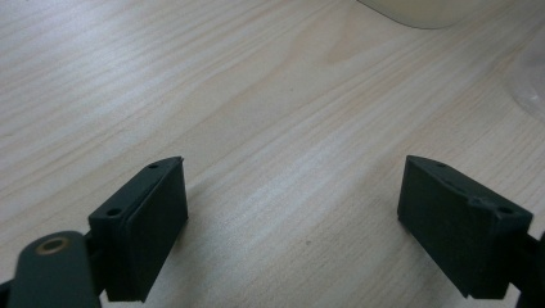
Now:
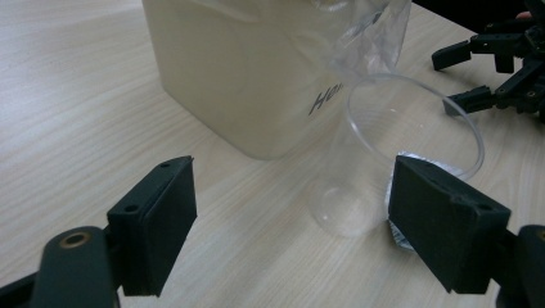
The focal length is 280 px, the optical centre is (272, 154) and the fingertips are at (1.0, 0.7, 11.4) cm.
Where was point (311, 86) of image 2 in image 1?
out of view
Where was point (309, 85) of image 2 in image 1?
out of view
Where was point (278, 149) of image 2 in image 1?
[446, 15]
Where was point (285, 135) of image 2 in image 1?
out of view
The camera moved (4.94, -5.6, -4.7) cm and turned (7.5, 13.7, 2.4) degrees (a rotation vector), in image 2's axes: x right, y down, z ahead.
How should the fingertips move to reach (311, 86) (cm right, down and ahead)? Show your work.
Match in image 1: out of view, so can't triangulate
Depth ≈ 17.0 cm
Right of the camera = (x - centre x) · depth / focal length = (311 - 272) · 17.0 / 280 = 2.4 cm
Down from the camera = (y - centre y) · depth / focal length = (86 - 154) · 17.0 / 280 = -4.1 cm
From the fingertips = (right, down, depth) - fingertips = (2.4, -4.1, 17.0) - (1.0, 0.7, 11.4) = (1.4, -4.8, 5.6) cm
Is that point where the fingertips would close? no
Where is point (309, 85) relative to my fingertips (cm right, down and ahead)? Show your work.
Match in image 1: out of view, so can't triangulate
Depth ≈ 16.7 cm
Right of the camera = (x - centre x) · depth / focal length = (309 - 272) · 16.7 / 280 = 2.2 cm
Down from the camera = (y - centre y) · depth / focal length = (85 - 154) · 16.7 / 280 = -4.1 cm
From the fingertips = (right, down, depth) - fingertips = (2.2, -4.1, 16.7) - (1.0, 0.7, 11.4) = (1.2, -4.8, 5.3) cm
Is that point where the fingertips would close? no
